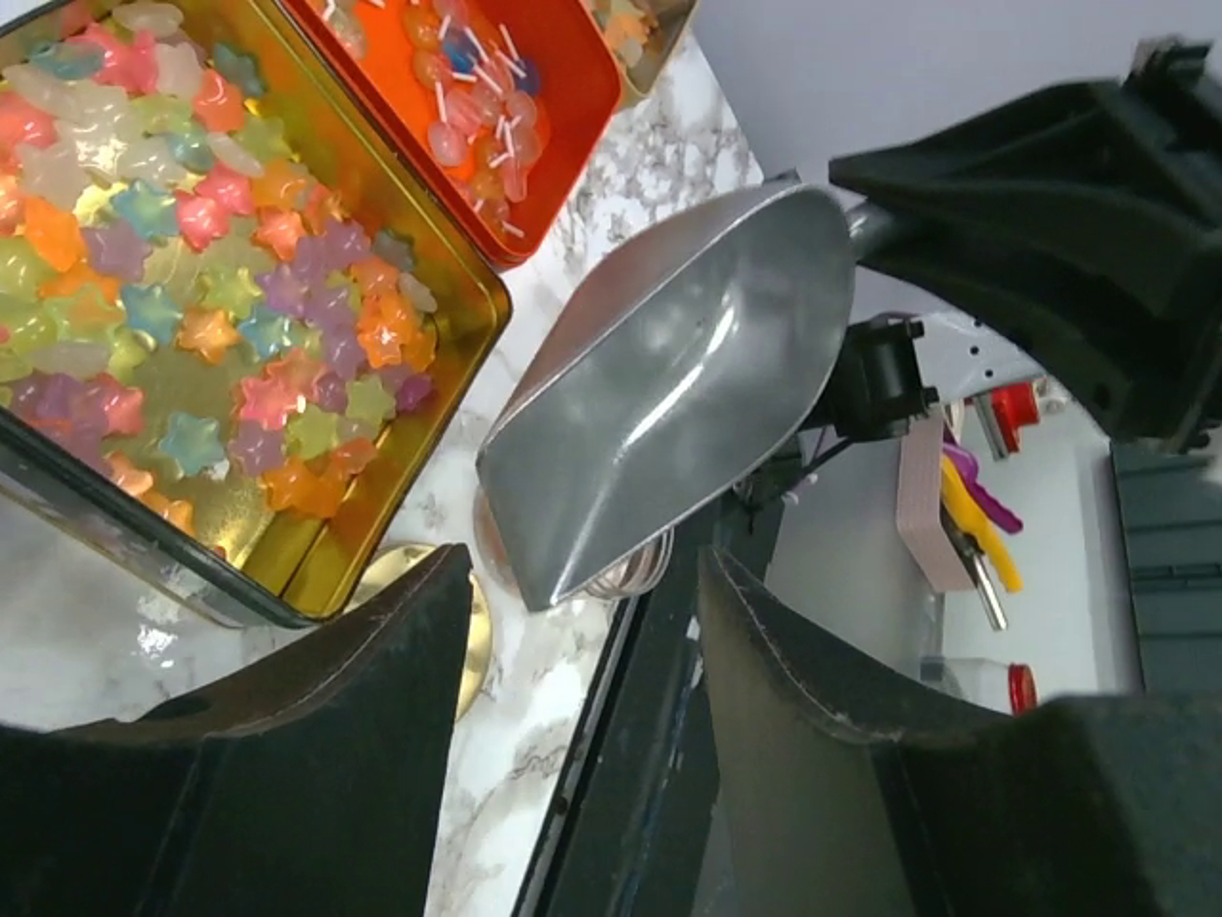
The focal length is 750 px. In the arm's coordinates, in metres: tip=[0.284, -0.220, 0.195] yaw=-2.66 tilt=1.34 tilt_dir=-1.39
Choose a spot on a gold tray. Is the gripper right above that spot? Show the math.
Gold tray: pixel (308, 562)
Going straight down, the gripper lands at: (260, 613)
Error right in the picture ≈ 0.034 m
Error up in the picture ≈ 0.026 m
Picture right, in the arm's axes = (cos(yaw), sin(yaw)) = (cos(-2.66), sin(-2.66)) = (-0.886, -0.463)
Picture up, in the arm's axes = (-sin(yaw), cos(yaw)) = (0.463, -0.886)
Move = error right · picture right + error up · picture up = 0.034 · (-0.886, -0.463) + 0.026 · (0.463, -0.886) = (-0.018, -0.039) m
Goal = tip + move = (0.284, -0.220) + (-0.018, -0.039) = (0.266, -0.259) m
Length of the move = √((-0.018)² + (-0.039)²) = 0.043 m
Lined up (within 0.02 m)? 0.043 ≥ 0.02, so no
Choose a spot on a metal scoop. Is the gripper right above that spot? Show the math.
Metal scoop: pixel (684, 362)
Going straight down, the gripper lands at: (260, 613)
Error right in the picture ≈ 0.059 m
Error up in the picture ≈ 0.071 m
Picture right, in the arm's axes = (cos(yaw), sin(yaw)) = (cos(-2.66), sin(-2.66)) = (-0.886, -0.463)
Picture up, in the arm's axes = (-sin(yaw), cos(yaw)) = (0.463, -0.886)
Move = error right · picture right + error up · picture up = 0.059 · (-0.886, -0.463) + 0.071 · (0.463, -0.886) = (-0.019, -0.090) m
Goal = tip + move = (0.284, -0.220) + (-0.019, -0.090) = (0.265, -0.310) m
Length of the move = √((-0.019)² + (-0.090)²) = 0.092 m
Lined up (within 0.02 m)? 0.092 ≥ 0.02, so no
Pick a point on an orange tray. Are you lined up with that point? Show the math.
Orange tray: pixel (558, 37)
Going straight down, the gripper lands at: (260, 613)
Error right in the picture ≈ 0.122 m
Error up in the picture ≈ 0.338 m
Picture right, in the arm's axes = (cos(yaw), sin(yaw)) = (cos(-2.66), sin(-2.66)) = (-0.886, -0.463)
Picture up, in the arm's axes = (-sin(yaw), cos(yaw)) = (0.463, -0.886)
Move = error right · picture right + error up · picture up = 0.122 · (-0.886, -0.463) + 0.338 · (0.463, -0.886) = (0.048, -0.356) m
Goal = tip + move = (0.284, -0.220) + (0.048, -0.356) = (0.332, -0.576) m
Length of the move = √(0.048² + (-0.356)²) = 0.359 m
Lined up (within 0.02 m)? 0.359 ≥ 0.02, so no
